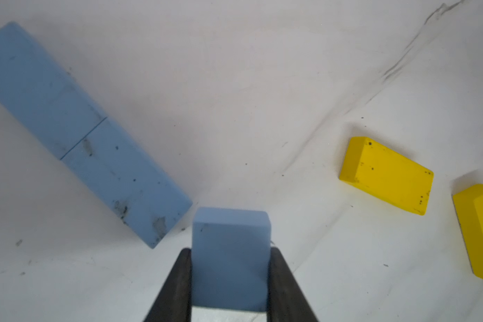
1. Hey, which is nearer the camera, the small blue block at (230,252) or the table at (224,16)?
Going with the small blue block.
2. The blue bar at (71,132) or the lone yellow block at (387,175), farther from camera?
Looks like the lone yellow block.
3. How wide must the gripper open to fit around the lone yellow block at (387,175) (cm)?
Looks like 3.2cm.
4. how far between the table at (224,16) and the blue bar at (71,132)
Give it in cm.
Straight line: 10.6cm.
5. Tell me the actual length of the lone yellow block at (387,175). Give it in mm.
Best guess, 62mm.
